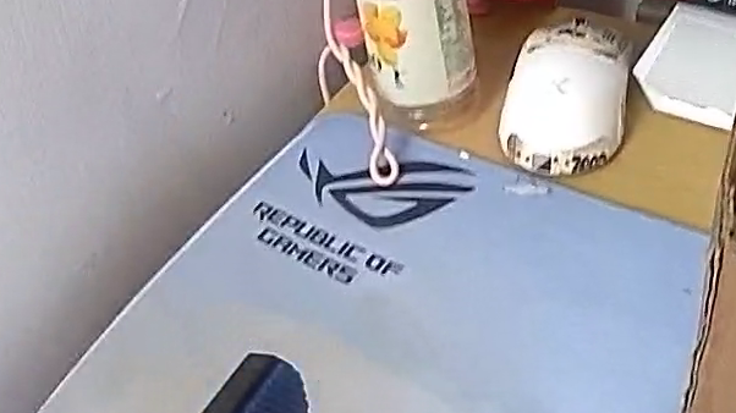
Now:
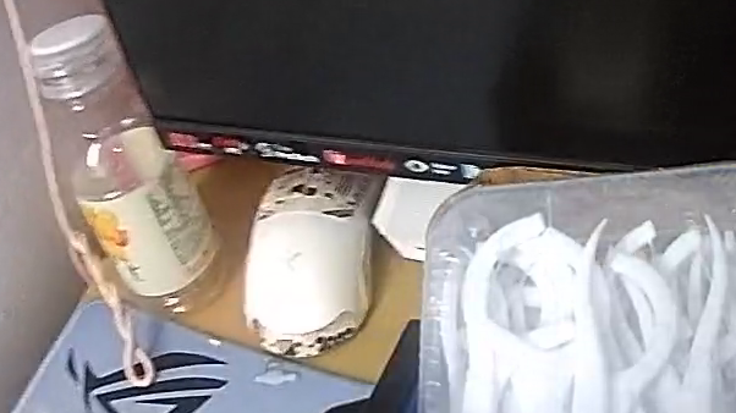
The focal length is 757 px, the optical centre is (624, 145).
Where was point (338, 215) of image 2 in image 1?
[605, 56]
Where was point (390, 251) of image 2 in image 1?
[644, 101]
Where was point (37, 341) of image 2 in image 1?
[260, 148]
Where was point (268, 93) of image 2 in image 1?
out of view
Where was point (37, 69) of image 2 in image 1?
out of view
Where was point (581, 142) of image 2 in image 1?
out of view
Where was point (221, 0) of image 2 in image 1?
out of view
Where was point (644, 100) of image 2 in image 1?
out of view
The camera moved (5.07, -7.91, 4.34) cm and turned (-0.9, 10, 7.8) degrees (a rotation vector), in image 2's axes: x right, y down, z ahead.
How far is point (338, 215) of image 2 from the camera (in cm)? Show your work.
In image 1: (605, 56)
Lens distortion: too large to triangulate
Depth ≈ 34.0 cm
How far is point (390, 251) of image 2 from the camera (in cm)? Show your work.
In image 1: (644, 101)
Lens distortion: too large to triangulate
Depth ≈ 36.8 cm
